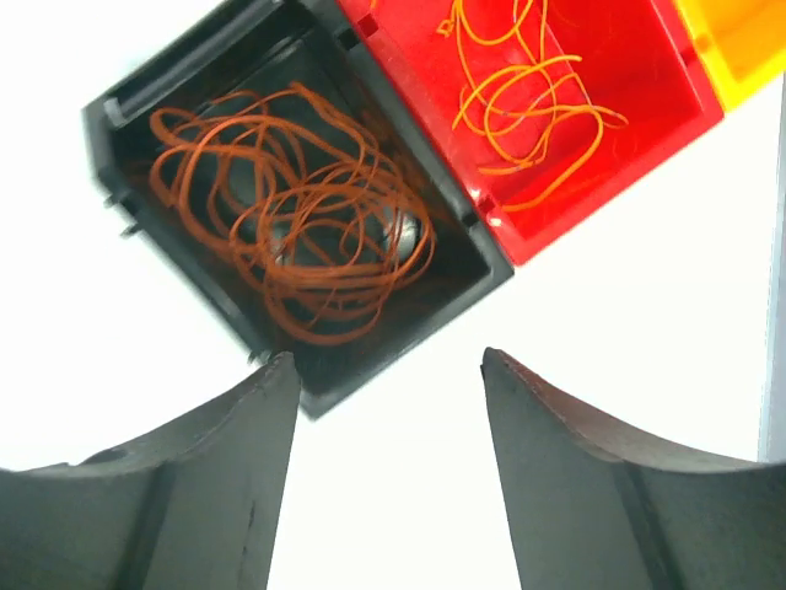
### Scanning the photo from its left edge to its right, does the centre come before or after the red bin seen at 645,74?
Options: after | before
before

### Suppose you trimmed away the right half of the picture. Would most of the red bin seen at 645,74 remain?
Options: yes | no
no

